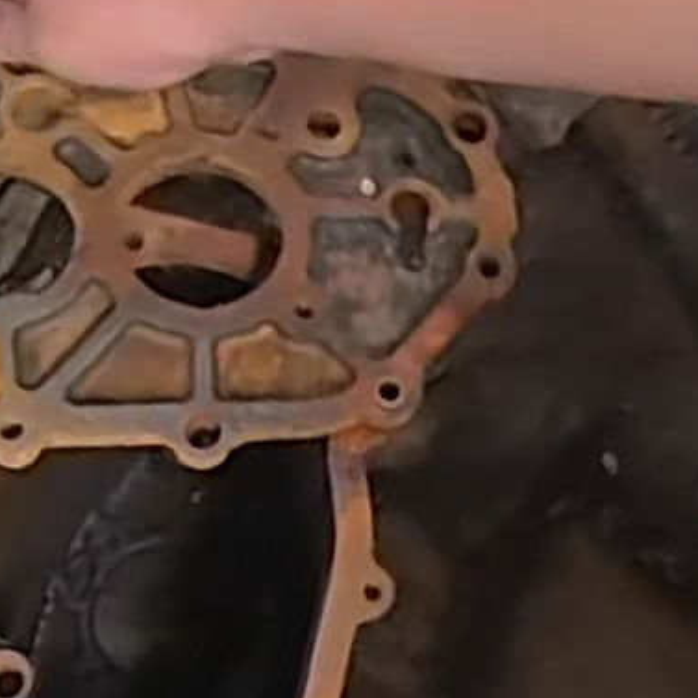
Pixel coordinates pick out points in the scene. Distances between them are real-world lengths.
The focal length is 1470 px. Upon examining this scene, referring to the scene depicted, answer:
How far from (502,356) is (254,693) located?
22.9 centimetres

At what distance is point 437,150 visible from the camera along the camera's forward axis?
608mm

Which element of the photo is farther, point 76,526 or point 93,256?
point 76,526

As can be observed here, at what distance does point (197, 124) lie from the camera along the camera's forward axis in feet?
1.94

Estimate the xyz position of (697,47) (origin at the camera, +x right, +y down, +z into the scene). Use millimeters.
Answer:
(102, -88, 437)

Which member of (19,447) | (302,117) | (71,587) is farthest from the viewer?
(71,587)

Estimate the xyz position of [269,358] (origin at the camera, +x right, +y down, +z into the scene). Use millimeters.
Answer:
(-30, 4, 564)

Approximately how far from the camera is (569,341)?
819mm

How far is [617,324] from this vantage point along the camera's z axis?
2.695 ft

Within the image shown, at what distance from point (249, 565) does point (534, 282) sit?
22.5 centimetres

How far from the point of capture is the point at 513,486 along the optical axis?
792mm

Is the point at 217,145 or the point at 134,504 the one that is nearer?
the point at 217,145

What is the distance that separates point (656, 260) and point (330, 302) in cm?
30.5

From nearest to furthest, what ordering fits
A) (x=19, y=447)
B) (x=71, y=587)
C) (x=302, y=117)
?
(x=19, y=447)
(x=302, y=117)
(x=71, y=587)

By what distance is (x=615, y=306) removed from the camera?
0.82 meters

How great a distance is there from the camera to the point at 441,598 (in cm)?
77.8

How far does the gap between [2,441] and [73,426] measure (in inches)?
1.02

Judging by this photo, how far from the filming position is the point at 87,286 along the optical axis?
1.831 ft

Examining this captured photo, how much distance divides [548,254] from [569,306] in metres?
0.03

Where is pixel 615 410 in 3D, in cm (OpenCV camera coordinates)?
(14.7, 3.4, 80.6)

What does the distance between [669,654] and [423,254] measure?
0.29 metres

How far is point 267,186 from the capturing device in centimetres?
58.3

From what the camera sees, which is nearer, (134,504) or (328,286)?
(328,286)
